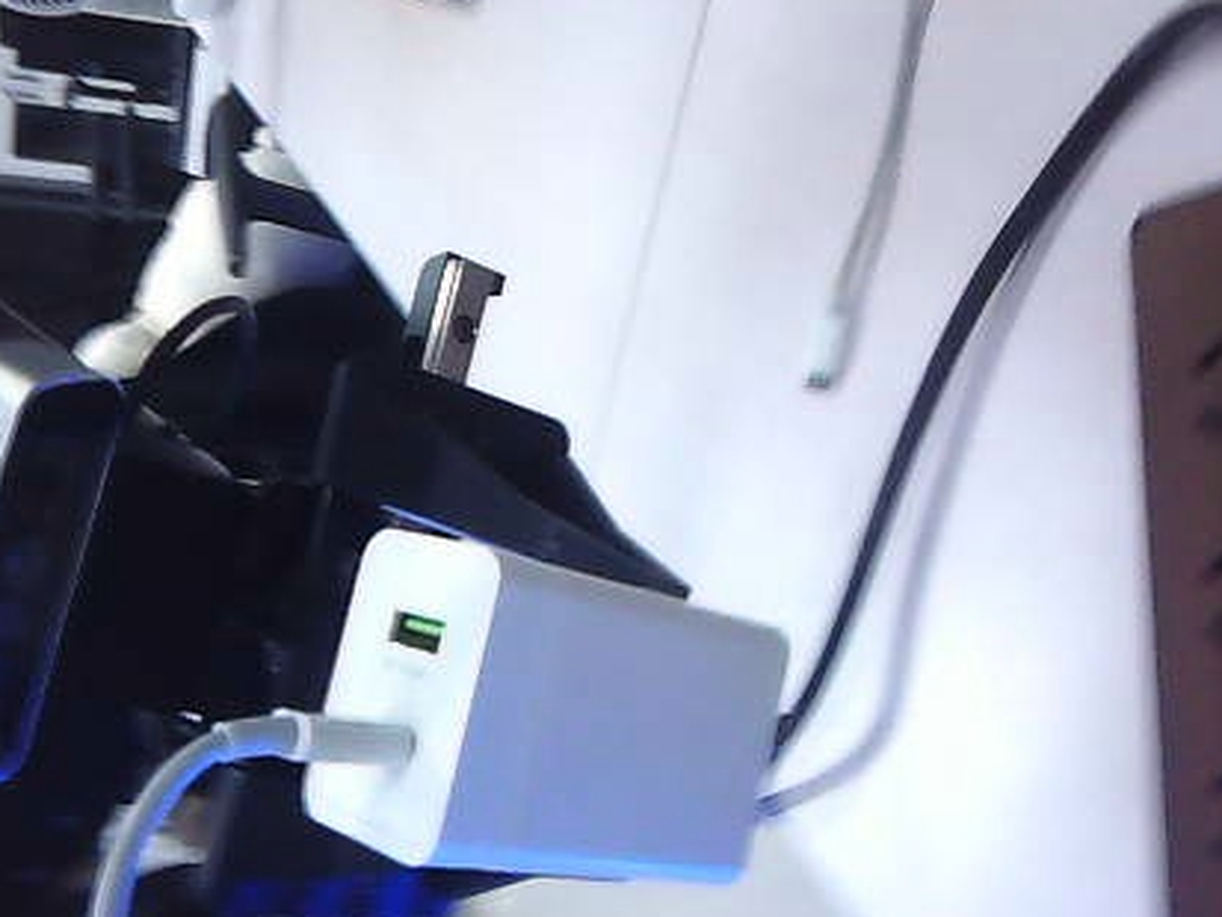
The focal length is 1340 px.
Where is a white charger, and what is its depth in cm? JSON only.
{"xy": [590, 714], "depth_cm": 20.3}
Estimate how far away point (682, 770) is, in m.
0.217
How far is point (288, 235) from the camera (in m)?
1.871
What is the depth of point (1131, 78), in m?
0.340
